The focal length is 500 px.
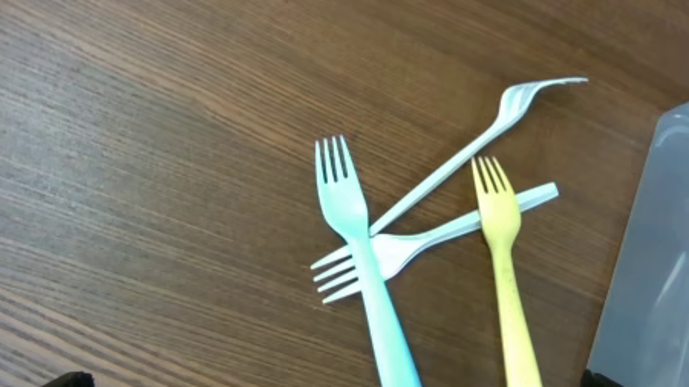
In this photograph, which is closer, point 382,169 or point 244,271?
point 244,271

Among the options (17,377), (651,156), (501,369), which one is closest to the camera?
(17,377)

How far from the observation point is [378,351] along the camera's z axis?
0.260 meters

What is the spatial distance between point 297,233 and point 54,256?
121 millimetres

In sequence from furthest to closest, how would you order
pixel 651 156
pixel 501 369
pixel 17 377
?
pixel 651 156 > pixel 501 369 > pixel 17 377

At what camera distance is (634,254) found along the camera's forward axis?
0.315 meters

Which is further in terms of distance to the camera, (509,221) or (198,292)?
(509,221)

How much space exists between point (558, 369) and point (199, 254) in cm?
21.7

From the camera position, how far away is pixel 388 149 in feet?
0.949

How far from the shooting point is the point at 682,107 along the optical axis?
1.098 feet

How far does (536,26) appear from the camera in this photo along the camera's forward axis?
0.329 metres

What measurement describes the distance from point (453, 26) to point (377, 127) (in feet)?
0.279

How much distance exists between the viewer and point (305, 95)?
283mm

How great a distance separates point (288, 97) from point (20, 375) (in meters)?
0.193

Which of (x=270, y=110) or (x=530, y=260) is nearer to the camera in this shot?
(x=270, y=110)

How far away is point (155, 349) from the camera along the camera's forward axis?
0.241m

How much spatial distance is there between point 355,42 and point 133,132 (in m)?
0.135

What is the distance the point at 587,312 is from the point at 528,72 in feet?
0.506

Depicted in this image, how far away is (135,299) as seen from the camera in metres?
0.243

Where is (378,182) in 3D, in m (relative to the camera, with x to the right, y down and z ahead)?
(0.019, -0.006, 0.284)

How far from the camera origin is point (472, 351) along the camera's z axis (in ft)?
0.915

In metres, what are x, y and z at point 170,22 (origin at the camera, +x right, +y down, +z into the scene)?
(-0.094, -0.093, 0.273)

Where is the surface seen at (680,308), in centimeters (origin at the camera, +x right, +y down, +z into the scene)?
(21.7, 7.4, 31.7)
